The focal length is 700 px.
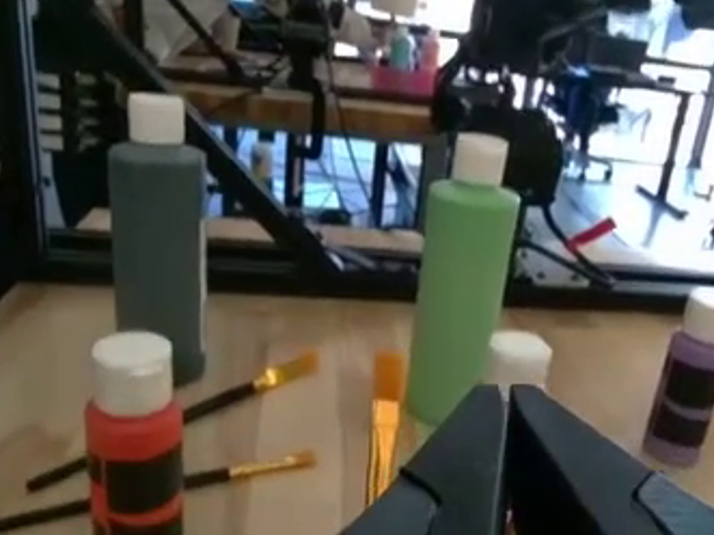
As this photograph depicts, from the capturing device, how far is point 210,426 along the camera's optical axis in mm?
391

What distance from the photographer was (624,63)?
11.235 feet

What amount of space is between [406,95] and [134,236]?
1264 mm

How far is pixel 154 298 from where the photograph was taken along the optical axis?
0.401 m

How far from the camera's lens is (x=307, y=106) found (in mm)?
1449

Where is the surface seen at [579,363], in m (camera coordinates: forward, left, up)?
(0.484, -0.159, -0.068)

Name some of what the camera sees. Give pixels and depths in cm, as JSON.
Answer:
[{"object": "green bottle", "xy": [467, 296], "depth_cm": 37.7}, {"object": "grey bottle", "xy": [156, 231], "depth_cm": 38.7}, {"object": "orange bottle", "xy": [136, 447], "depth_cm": 26.3}]

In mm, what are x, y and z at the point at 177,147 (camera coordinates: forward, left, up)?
(387, 92, 62)

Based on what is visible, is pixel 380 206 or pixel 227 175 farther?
pixel 380 206

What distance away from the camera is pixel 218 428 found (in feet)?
1.276

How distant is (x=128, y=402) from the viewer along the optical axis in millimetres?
260

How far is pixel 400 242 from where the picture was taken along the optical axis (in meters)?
0.664

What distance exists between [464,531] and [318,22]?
1412 millimetres

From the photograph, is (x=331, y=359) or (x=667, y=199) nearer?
(x=331, y=359)

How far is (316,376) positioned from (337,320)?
86 mm

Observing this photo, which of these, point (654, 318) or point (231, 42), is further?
point (231, 42)

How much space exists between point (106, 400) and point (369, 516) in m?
0.216

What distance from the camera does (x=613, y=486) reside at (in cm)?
6.8
